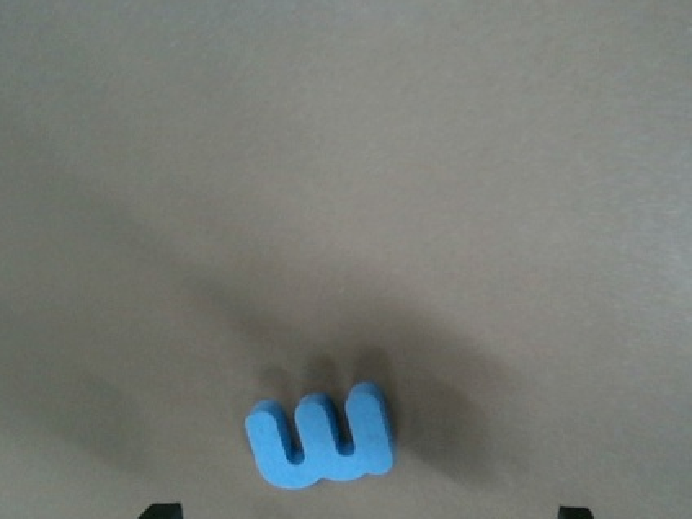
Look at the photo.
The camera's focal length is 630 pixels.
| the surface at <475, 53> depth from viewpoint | 14.9 cm |
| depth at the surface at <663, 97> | 14.6 cm |
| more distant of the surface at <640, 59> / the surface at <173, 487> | the surface at <173, 487> |
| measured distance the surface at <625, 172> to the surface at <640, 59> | 2.6 cm |
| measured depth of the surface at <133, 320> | 17.3 cm |
